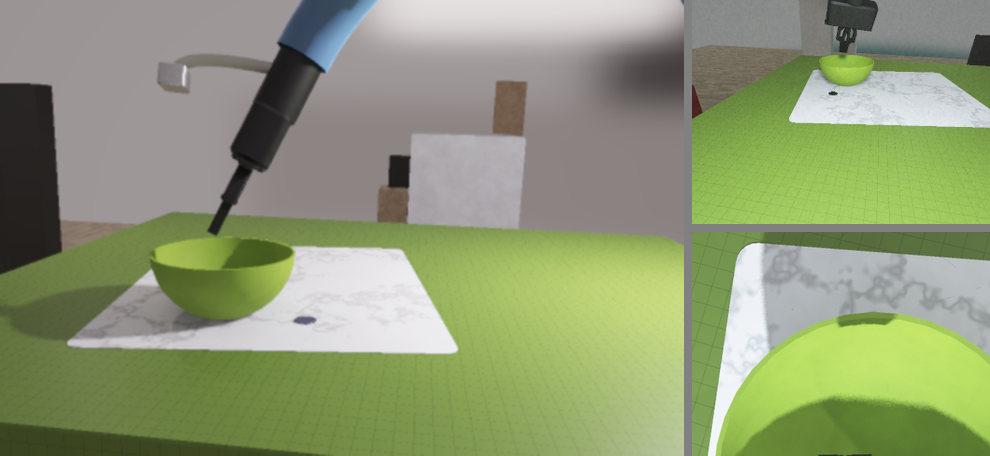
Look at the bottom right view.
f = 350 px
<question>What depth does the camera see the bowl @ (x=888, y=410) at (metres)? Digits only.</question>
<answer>0.243</answer>
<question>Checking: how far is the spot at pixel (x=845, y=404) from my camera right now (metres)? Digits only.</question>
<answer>0.246</answer>
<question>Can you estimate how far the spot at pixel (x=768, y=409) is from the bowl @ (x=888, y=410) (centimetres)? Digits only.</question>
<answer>8.1</answer>
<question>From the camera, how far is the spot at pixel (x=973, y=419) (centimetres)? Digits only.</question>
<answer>21.5</answer>
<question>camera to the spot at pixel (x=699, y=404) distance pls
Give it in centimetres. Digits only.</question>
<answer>26.7</answer>
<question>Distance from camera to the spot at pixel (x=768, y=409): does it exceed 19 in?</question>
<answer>No.</answer>
